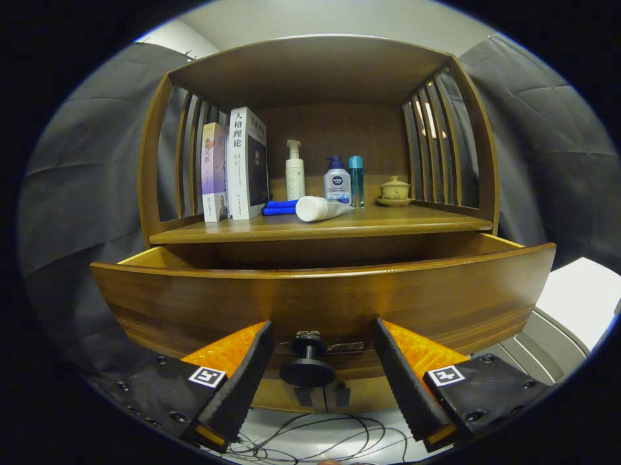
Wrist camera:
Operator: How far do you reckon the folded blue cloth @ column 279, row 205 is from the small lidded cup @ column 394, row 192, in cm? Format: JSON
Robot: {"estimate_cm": 26.5}
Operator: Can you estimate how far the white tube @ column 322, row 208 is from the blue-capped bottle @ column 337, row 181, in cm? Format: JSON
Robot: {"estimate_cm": 20.4}
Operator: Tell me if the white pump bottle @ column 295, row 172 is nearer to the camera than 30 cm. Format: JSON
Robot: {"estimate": false}
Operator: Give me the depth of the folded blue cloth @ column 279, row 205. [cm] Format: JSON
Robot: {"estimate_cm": 42.8}
